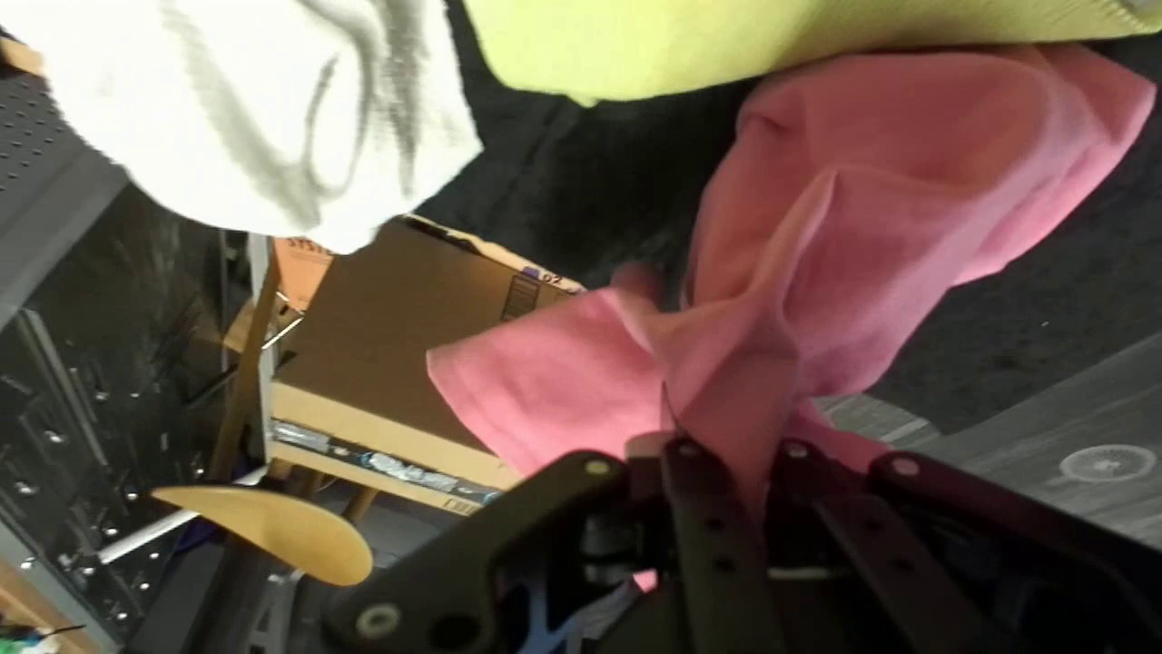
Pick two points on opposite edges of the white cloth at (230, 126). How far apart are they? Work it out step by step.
Actual size ≈ 17.3 cm
Opposite edges: (71, 126), (473, 126)
Size in the image = 473 - 71 = 402 px
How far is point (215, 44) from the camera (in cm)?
22.8
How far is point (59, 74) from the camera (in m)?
0.26
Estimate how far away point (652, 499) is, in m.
0.12
